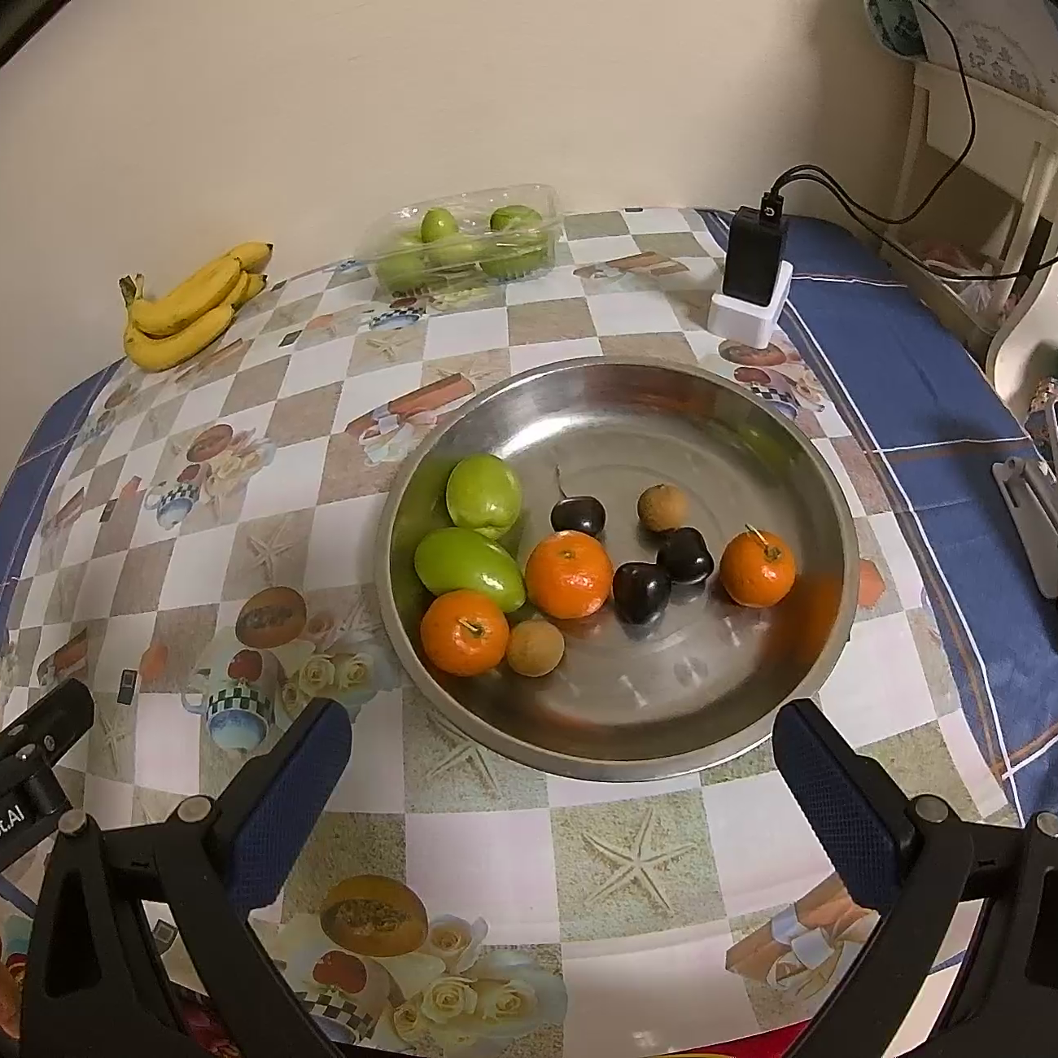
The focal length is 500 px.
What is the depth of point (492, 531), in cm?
25.1
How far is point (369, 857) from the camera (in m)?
0.189
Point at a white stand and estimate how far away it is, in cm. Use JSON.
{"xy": [739, 321], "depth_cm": 32.4}
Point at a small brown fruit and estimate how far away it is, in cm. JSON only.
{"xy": [535, 648], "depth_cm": 21.7}
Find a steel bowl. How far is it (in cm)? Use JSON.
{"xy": [675, 696], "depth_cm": 21.9}
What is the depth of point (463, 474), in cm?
25.5
